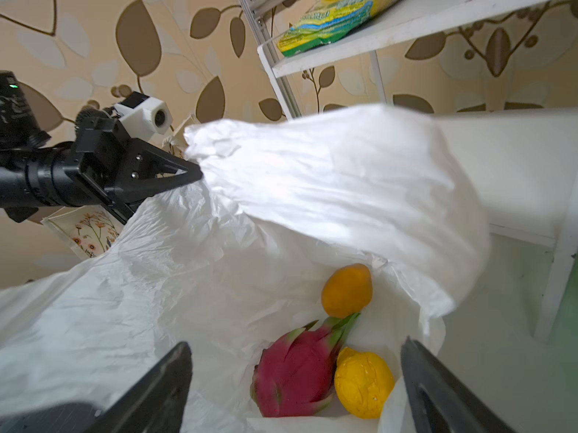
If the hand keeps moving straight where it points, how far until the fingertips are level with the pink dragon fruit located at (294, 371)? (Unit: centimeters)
12.3 centimeters
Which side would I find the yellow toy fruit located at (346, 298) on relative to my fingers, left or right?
right
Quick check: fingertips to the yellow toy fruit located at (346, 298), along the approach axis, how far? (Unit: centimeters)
18.9 centimeters
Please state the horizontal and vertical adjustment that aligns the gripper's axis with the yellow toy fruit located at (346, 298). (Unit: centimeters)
6.9 centimeters to the right / 15.9 centimeters down
